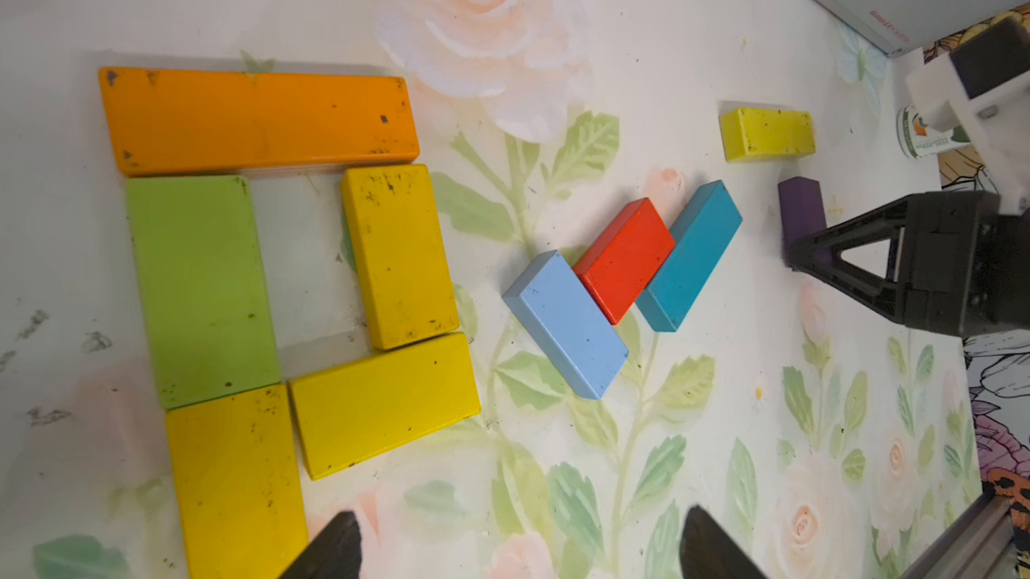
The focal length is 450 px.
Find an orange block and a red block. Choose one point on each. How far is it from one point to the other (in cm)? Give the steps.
Orange block: pixel (258, 118), depth: about 14.1 cm
Red block: pixel (624, 257), depth: about 21.8 cm
Gap in the image plane: about 13.6 cm
Depth gap = 21.8 - 14.1 = 7.7 cm
Distance = sqrt(gap in the image plane^2 + depth gap^2) = sqrt(13.6^2 + 7.7^2) = 15.6 cm
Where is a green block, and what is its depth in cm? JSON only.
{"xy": [202, 290], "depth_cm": 12.9}
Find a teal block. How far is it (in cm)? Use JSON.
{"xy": [688, 254], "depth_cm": 24.2}
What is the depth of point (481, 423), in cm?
18.7
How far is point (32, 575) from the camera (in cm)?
11.7
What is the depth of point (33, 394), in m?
0.12
